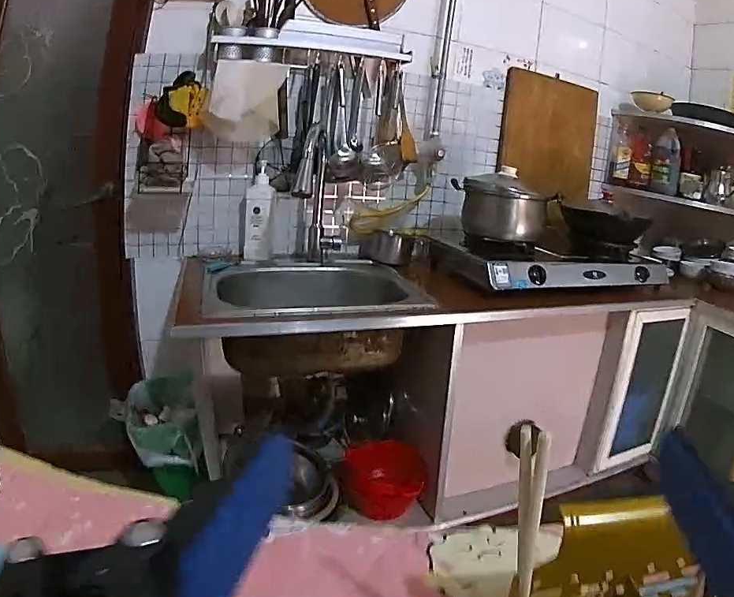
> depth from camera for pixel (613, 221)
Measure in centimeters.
132.9 cm.
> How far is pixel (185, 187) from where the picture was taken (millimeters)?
The camera is 1247 mm from pixel (185, 187).
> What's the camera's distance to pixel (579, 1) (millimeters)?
1522 mm.
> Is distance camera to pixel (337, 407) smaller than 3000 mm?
Yep
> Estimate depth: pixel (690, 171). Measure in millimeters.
Looks like 1629 mm.
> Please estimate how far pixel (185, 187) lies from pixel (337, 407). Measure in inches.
They're about 30.2 in apart.
